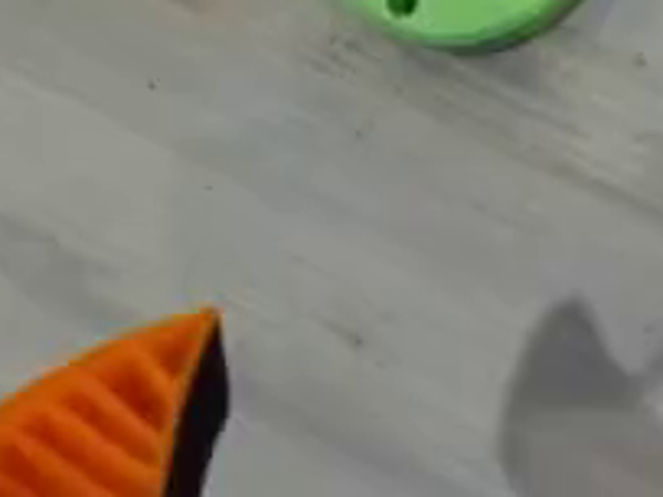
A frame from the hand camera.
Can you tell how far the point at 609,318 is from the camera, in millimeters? 358 mm
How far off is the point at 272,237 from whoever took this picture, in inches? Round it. 16 in
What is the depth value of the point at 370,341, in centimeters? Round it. 39 cm
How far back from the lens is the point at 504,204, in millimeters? 372 mm
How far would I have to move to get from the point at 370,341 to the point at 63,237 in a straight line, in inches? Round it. 5 in
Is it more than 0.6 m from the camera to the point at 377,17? Nope
